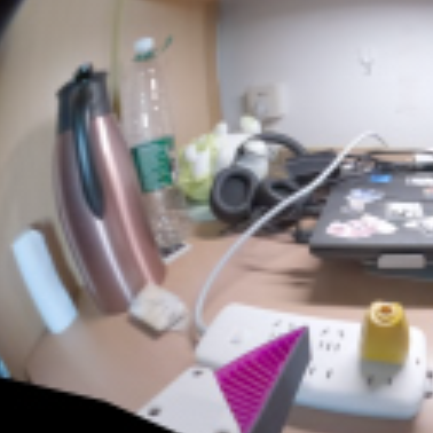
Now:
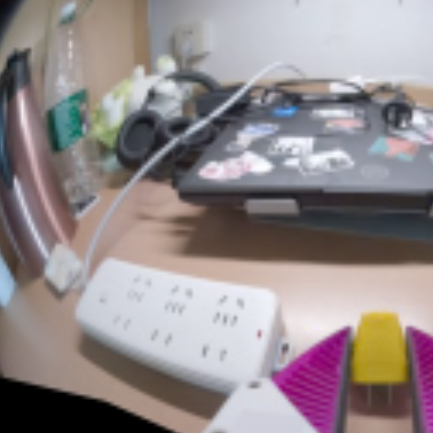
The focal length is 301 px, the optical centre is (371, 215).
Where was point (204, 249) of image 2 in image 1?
[328, 298]
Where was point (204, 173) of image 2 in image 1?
[332, 231]
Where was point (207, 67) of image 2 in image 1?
[285, 129]
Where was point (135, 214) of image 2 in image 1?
[241, 265]
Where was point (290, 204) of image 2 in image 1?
[418, 259]
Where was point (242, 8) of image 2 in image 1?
[315, 74]
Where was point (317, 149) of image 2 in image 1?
[427, 213]
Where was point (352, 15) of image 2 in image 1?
[419, 85]
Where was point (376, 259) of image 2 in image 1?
out of view
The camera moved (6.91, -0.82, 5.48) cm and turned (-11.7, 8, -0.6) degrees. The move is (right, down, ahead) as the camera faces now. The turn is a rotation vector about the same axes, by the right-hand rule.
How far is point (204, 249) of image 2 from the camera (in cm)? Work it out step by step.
In image 1: (328, 298)
Lens distortion: too large to triangulate
Estimated depth ≈ 24.9 cm
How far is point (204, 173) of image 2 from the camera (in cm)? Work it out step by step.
In image 1: (332, 231)
Lens distortion: too large to triangulate
Estimated depth ≈ 24.1 cm
